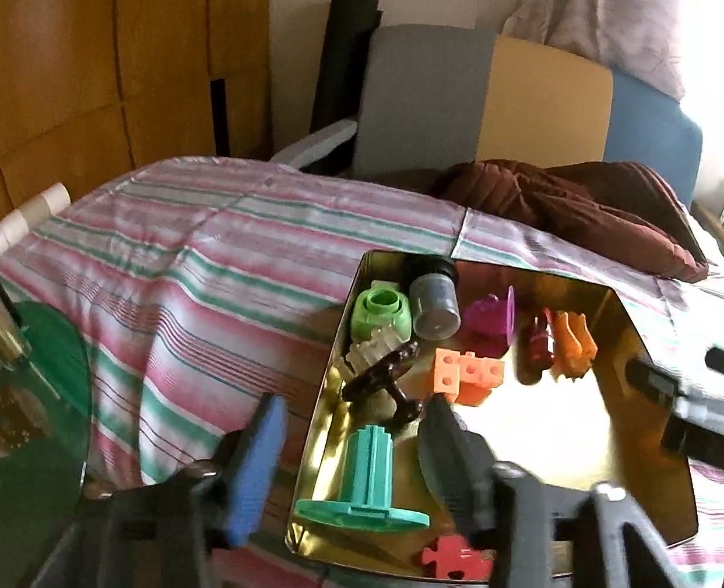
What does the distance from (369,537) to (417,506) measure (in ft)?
0.129

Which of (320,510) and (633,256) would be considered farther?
(633,256)

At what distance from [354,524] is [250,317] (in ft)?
0.734

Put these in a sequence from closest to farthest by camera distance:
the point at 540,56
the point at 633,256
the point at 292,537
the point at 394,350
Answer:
the point at 292,537 → the point at 394,350 → the point at 633,256 → the point at 540,56

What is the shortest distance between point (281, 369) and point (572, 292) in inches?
11.86

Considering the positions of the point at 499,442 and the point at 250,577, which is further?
the point at 499,442

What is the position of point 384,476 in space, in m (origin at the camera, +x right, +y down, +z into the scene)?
(0.013, 0.102, 0.183)

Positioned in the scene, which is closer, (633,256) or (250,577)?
(250,577)

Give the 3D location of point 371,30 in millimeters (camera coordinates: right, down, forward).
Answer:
(37, -902, 985)

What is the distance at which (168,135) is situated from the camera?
0.896 meters

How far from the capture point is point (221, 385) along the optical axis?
0.899 ft

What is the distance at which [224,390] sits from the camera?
27.0 cm

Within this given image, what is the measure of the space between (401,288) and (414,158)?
2.616 feet

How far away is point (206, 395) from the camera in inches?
10.42

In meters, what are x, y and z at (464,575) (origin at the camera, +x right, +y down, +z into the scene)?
(0.061, 0.162, 0.154)

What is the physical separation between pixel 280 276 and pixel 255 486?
32.9 centimetres

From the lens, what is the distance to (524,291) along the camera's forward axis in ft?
1.134

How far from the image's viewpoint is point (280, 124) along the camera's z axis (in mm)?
1428

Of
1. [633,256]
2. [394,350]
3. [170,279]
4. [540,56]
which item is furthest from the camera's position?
[540,56]

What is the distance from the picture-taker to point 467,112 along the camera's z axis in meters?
0.911

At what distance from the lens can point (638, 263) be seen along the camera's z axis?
1.499 ft

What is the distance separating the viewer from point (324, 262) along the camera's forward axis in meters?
0.415

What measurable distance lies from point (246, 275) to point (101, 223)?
0.346 metres
